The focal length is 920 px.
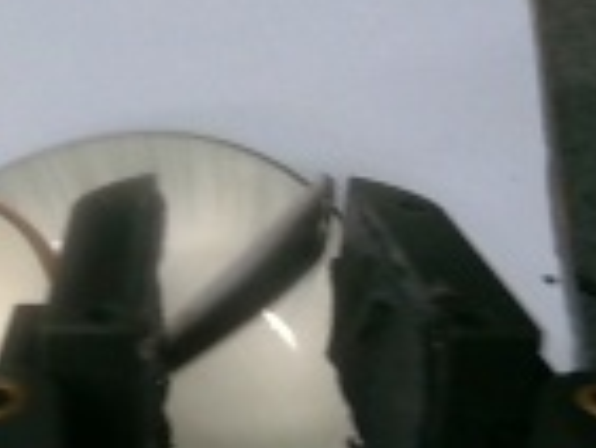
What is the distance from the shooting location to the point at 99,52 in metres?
0.330

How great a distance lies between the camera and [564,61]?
1131mm

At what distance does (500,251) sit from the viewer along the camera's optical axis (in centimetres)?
22.4

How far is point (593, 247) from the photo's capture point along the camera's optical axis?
3.176ft

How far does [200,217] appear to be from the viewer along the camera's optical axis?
230 millimetres

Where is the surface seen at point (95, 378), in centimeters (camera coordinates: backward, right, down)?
(-7.3, -1.7, 1.3)

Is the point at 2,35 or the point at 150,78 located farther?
the point at 2,35

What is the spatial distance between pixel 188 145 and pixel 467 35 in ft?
0.296

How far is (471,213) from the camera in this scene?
23.3 centimetres

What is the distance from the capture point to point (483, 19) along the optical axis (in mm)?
272

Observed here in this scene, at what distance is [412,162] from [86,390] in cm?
18.4

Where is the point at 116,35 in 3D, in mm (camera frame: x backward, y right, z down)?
(-332, -67, -69)

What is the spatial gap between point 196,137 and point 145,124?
66 mm

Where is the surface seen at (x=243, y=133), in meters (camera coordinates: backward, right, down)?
(-0.277, -0.017, -0.027)

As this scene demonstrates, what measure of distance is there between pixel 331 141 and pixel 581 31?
96.7 centimetres

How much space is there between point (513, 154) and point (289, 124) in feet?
0.216

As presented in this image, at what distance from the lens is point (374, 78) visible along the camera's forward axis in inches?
10.76

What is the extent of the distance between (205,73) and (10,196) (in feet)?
0.276

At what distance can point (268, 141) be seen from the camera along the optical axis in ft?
0.892
